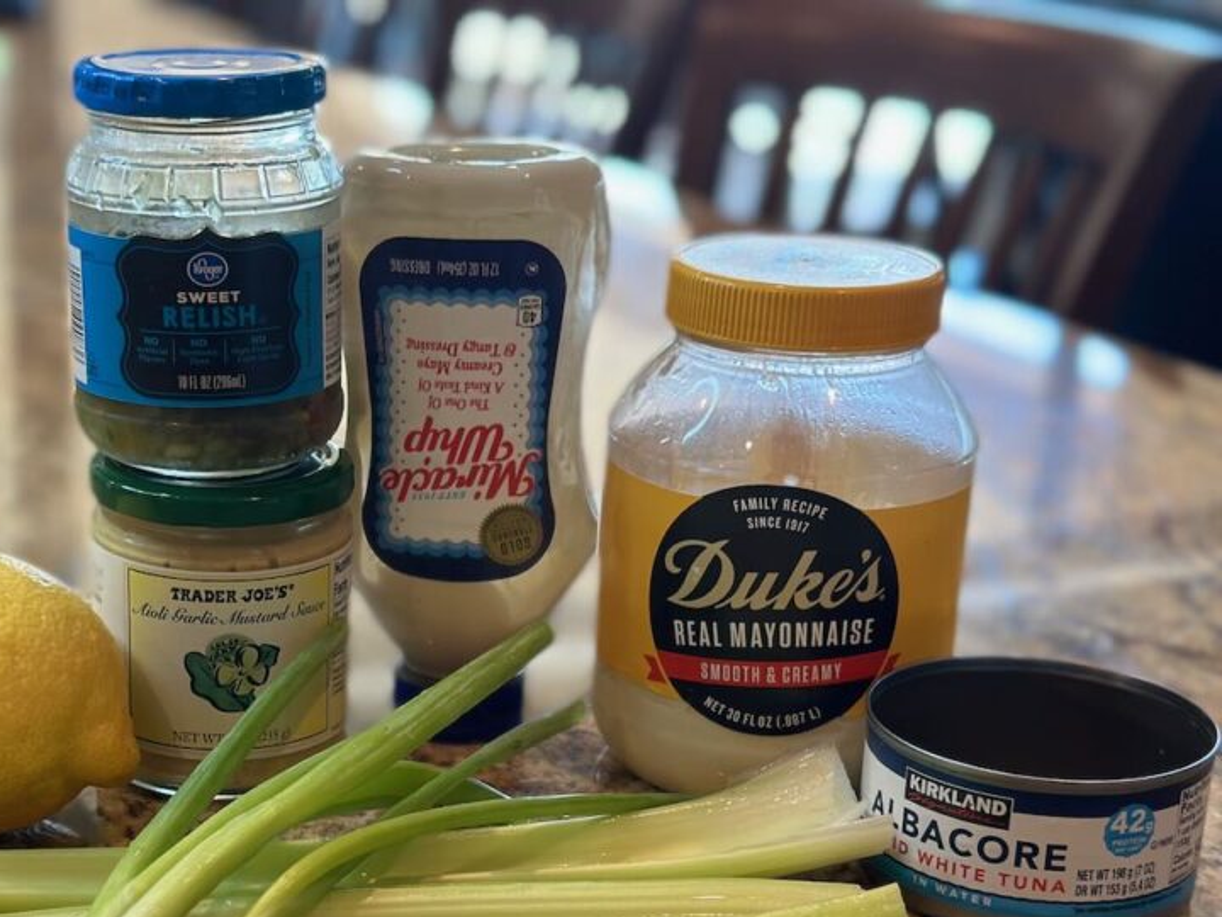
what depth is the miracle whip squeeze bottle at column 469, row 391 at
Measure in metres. Somewhere near 0.846 m.
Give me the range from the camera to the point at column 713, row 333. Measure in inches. 31.2 in, roughly.
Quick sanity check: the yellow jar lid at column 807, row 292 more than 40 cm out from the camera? yes
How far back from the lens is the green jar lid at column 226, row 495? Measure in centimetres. That's 80.4 cm.
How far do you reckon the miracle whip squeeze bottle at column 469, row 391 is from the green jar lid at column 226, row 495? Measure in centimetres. That's roughly 8.4 cm.
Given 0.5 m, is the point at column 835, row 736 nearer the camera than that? no
